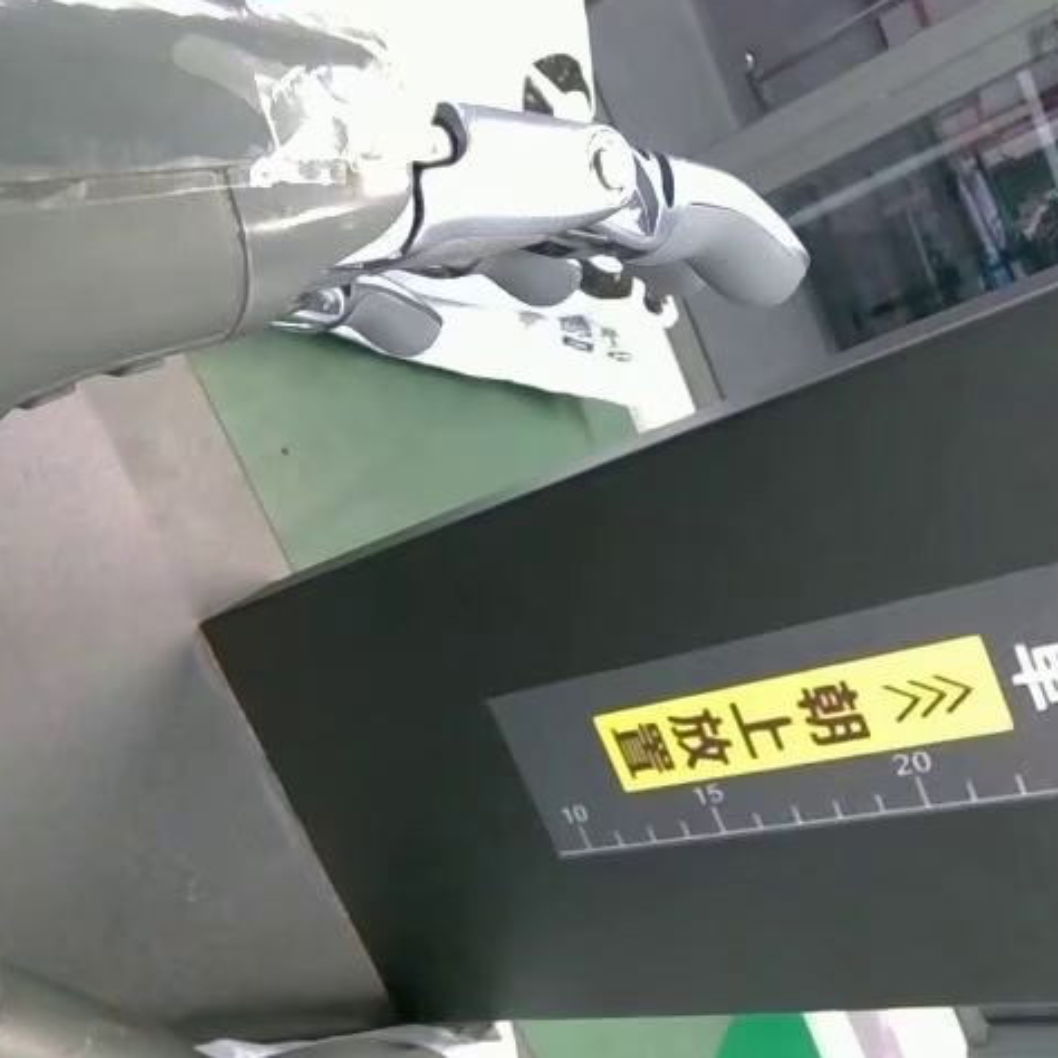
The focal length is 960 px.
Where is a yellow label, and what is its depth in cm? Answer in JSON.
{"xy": [902, 699], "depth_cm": 17.8}
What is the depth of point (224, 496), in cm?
28.4
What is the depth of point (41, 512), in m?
0.233
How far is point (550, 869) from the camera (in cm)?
23.1
